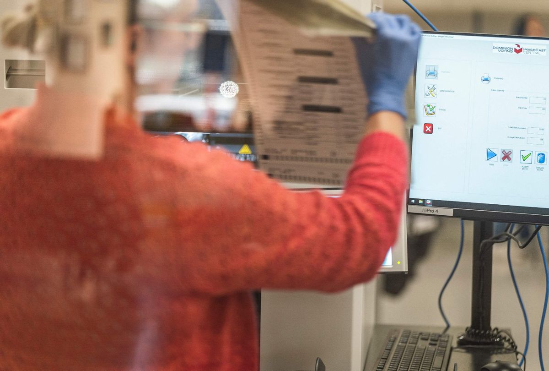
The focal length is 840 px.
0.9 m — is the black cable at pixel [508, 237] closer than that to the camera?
no
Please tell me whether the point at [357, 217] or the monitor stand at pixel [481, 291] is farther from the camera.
the monitor stand at pixel [481, 291]
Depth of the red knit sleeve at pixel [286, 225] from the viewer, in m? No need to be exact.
1.04 m
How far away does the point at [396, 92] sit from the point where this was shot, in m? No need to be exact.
1.14 m
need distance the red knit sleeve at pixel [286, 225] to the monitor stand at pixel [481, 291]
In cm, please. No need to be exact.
73 cm
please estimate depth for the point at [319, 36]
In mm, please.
1062 mm
